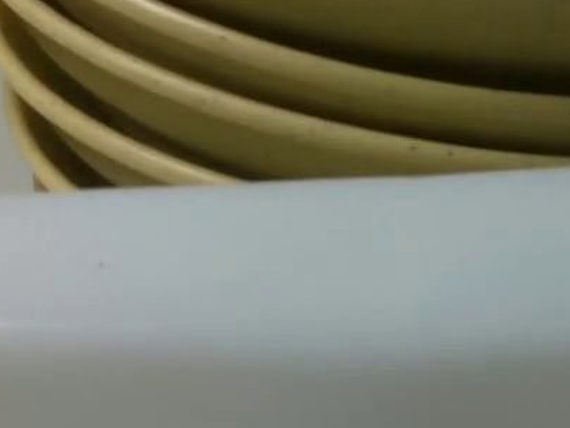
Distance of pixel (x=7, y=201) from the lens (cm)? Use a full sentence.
From the look of it, pixel (x=7, y=201) is 14.9 centimetres from the camera.

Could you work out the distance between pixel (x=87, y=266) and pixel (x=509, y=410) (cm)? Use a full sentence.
The vector from pixel (x=87, y=266) to pixel (x=509, y=410) has a length of 4.6 centimetres.

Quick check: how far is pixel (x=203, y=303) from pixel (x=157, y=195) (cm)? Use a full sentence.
From pixel (x=203, y=303) to pixel (x=157, y=195) it is 1.9 centimetres.

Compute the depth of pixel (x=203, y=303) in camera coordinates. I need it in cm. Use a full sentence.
From the viewpoint of this photo, pixel (x=203, y=303) is 13.1 centimetres away.

